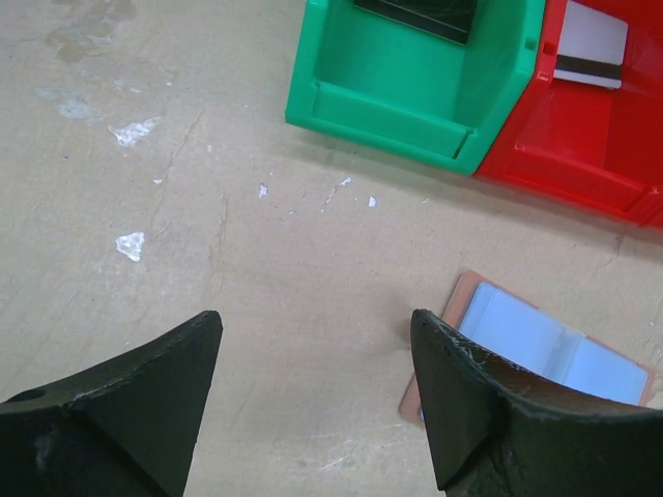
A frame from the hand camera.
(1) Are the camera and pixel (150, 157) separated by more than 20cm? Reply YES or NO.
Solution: YES.
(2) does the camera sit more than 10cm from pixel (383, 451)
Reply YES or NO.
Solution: YES.
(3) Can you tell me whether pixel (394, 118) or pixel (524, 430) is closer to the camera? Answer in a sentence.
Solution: Pixel (524, 430) is closer to the camera.
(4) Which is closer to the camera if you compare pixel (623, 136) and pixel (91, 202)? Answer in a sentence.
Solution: Pixel (91, 202) is nearer the lens.
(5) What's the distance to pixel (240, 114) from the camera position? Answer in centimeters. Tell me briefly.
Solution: Approximately 25.8cm.
